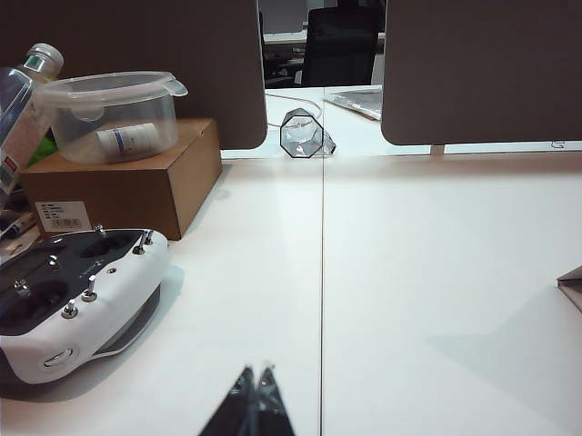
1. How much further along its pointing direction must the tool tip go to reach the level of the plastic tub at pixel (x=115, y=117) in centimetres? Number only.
39.1
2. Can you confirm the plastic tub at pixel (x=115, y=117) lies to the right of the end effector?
no
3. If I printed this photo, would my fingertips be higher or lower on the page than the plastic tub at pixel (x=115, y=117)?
lower
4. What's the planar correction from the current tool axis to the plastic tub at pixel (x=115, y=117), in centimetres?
left 19.8; down 4.5
